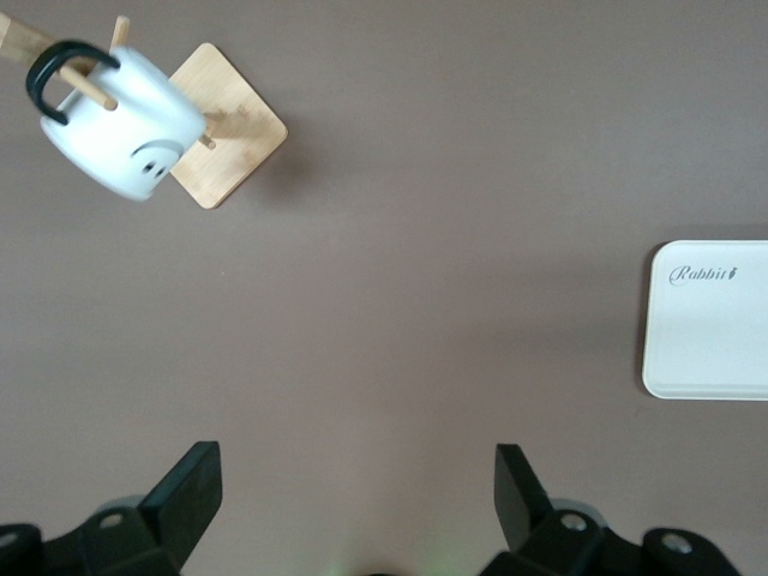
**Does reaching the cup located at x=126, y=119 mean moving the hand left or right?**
left

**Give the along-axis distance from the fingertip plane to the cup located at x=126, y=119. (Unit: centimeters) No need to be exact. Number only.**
20

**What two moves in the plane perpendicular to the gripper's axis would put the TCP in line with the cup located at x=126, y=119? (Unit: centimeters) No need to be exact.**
left 19; up 18

